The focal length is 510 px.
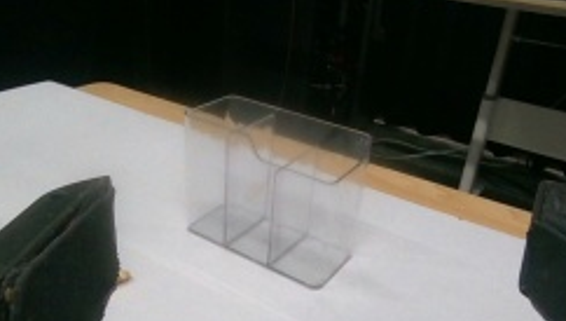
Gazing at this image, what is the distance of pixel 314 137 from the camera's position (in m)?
0.381

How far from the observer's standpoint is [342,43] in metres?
2.027

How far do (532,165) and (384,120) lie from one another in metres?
0.625

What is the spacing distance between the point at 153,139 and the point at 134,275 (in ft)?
0.814

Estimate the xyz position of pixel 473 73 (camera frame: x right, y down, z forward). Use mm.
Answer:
(752, -341, 2048)

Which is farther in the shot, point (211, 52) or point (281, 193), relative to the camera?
point (211, 52)

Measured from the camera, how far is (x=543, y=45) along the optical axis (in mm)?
1746

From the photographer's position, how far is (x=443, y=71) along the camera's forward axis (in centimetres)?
209.7

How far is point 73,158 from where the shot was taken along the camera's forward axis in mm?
517

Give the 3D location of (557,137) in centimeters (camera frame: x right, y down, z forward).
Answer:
(83.3, -6.9, 156.6)

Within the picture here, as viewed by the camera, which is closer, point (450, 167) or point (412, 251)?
point (412, 251)

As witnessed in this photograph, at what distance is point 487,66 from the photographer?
201.4 cm

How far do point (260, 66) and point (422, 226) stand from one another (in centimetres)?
121.5

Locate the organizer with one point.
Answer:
[277,188]

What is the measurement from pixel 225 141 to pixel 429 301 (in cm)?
18.2

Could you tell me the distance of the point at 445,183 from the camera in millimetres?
1892

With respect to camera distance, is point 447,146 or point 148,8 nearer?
point 148,8

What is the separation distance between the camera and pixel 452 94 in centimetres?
212.1
